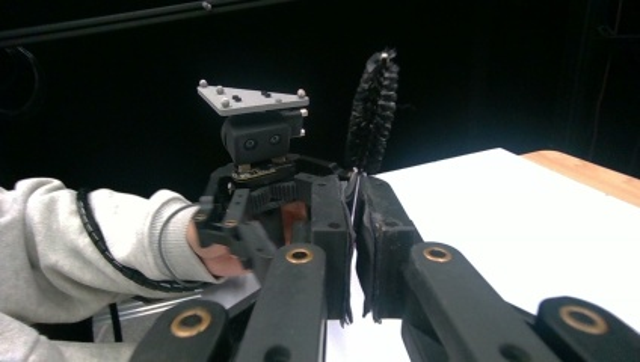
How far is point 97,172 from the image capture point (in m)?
1.013

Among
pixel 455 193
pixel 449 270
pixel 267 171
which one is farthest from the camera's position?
pixel 455 193

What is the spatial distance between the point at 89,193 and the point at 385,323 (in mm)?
359

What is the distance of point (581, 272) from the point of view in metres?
0.298

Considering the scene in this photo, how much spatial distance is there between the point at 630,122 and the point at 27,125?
6.585 ft

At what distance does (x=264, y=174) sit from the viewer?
0.242m

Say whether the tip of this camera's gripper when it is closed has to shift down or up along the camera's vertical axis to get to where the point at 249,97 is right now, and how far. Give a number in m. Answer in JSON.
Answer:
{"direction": "up", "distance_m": 0.070}

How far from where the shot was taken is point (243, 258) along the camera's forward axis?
182mm

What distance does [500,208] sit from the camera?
16.21 inches

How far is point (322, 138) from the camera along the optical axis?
1.133m

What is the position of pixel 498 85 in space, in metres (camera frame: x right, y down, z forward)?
(0.666, -0.358, 1.203)

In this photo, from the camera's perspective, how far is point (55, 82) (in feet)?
2.989

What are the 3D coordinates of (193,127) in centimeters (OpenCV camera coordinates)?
(-38.8, -17.0, 101.9)

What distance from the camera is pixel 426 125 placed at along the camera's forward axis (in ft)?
3.949

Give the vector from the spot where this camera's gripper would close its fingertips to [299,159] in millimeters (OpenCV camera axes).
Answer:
(-24, -27, 152)

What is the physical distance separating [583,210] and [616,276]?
0.118m

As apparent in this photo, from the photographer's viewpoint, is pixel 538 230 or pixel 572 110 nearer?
pixel 538 230

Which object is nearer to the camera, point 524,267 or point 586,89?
point 524,267

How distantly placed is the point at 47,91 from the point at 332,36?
838 mm

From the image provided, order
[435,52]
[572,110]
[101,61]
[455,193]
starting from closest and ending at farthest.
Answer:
[455,193] → [101,61] → [435,52] → [572,110]

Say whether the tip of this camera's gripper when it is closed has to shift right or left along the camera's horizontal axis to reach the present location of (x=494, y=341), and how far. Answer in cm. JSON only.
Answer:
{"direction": "right", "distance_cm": 1.7}

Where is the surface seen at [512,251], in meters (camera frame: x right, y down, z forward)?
(0.201, 0.072, 0.338)

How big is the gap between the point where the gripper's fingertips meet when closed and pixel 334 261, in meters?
0.037

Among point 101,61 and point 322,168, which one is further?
point 101,61

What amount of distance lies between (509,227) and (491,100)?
3.320ft

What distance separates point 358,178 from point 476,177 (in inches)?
17.86

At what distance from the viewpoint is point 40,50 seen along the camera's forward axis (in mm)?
881
